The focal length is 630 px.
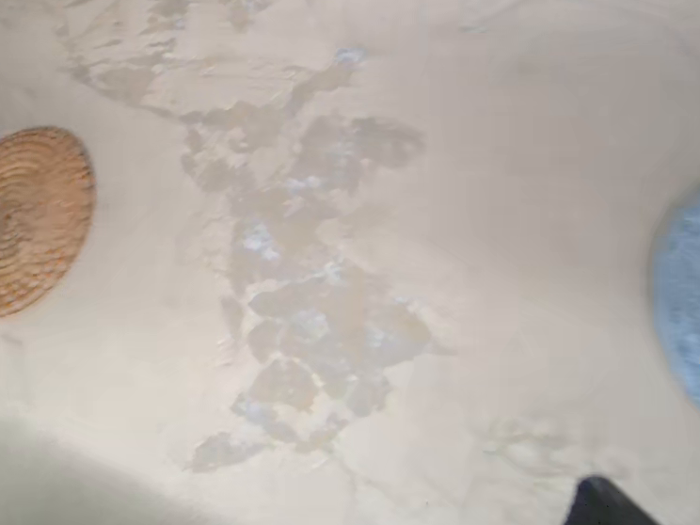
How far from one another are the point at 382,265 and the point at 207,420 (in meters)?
0.10

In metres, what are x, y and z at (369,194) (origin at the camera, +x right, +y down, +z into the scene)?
(0.007, -0.031, 0.299)

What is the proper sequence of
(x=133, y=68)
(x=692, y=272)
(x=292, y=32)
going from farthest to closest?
(x=133, y=68) > (x=292, y=32) > (x=692, y=272)

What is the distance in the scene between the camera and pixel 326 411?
0.912 feet

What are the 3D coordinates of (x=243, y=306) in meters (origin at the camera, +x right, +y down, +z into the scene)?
(-0.051, 0.018, 0.299)

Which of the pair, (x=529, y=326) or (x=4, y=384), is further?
(x=4, y=384)

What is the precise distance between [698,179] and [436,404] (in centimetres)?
13.2

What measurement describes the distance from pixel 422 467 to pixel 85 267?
19.2cm

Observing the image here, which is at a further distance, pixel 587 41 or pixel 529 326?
pixel 587 41

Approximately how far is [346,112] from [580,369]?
0.15m

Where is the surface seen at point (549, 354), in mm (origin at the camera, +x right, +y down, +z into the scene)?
(74, 30, 263)

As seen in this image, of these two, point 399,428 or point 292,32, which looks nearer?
point 399,428

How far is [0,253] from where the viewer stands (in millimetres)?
339

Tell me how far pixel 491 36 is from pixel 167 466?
23.9cm

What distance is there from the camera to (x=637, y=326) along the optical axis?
0.26 metres

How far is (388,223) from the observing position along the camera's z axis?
0.29 meters

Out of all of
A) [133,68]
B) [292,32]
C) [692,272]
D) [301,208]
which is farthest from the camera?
[133,68]

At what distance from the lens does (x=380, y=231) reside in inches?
11.52

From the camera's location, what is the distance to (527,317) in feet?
0.88

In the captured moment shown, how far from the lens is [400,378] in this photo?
0.27 m

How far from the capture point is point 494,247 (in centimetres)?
27.9

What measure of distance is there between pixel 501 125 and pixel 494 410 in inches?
4.50

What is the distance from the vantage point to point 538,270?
0.27 m
